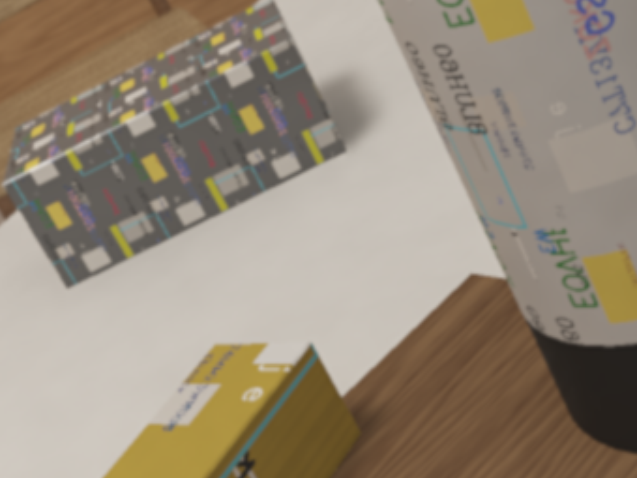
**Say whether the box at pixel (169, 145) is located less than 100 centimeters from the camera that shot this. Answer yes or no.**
yes

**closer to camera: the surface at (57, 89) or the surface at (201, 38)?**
the surface at (201, 38)

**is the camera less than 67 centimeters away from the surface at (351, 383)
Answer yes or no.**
yes

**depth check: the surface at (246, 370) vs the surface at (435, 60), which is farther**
the surface at (246, 370)

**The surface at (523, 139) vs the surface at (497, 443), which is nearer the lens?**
the surface at (523, 139)

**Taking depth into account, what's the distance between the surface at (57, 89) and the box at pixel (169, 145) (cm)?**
around 165.3 centimeters

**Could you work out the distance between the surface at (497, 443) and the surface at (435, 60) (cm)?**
around 13.6 centimeters

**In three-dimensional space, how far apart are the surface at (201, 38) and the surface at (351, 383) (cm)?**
around 28.6 centimeters

